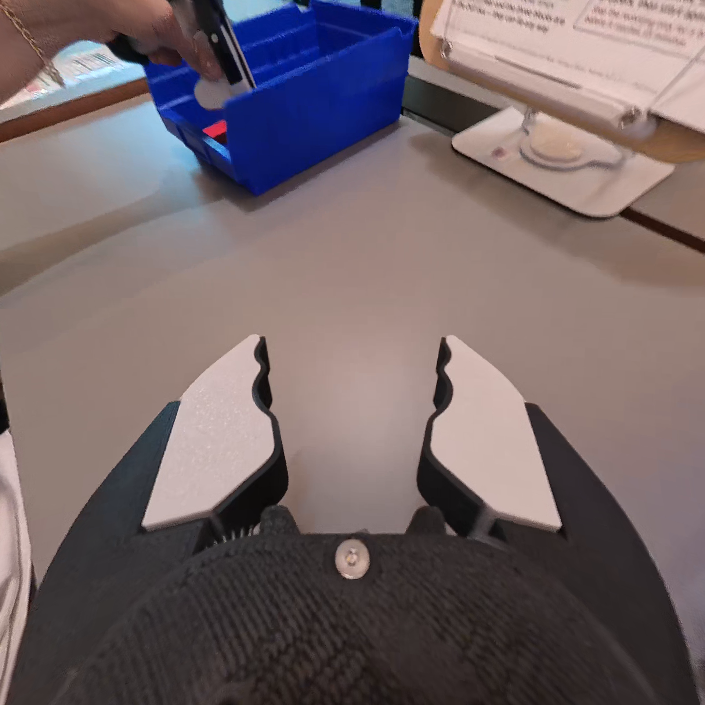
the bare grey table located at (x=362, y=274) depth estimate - 30cm
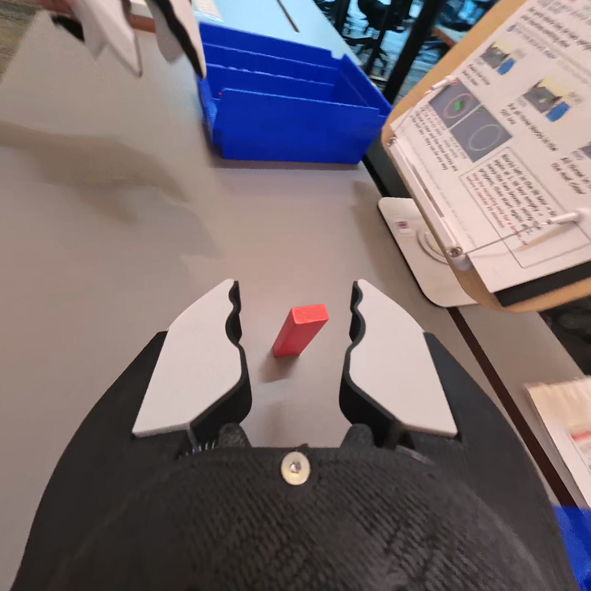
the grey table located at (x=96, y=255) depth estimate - 27cm
